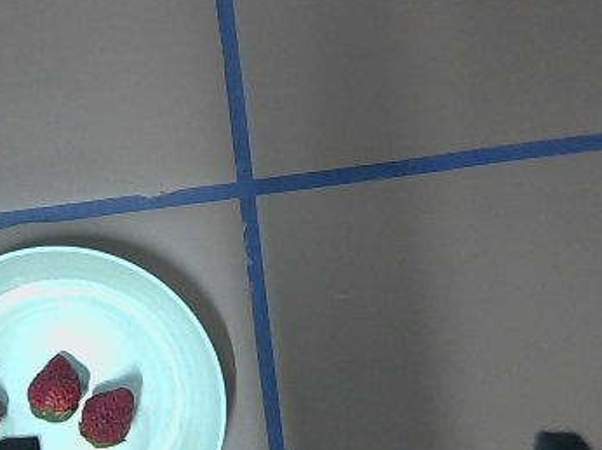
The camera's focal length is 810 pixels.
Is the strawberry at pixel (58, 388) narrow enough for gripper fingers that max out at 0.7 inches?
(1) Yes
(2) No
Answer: 2
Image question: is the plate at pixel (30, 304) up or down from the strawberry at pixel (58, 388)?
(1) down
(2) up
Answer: 2
